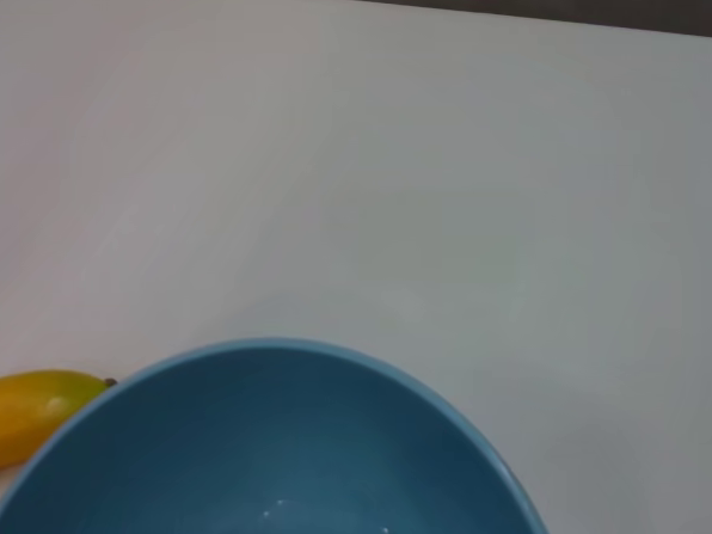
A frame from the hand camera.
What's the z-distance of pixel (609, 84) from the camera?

0.412 metres.

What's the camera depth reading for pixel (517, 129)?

0.402 metres.

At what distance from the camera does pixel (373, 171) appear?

0.403 metres.

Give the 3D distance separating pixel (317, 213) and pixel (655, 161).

0.176 metres.

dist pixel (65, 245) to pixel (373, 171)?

0.178 metres.

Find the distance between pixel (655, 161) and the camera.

0.368 metres.

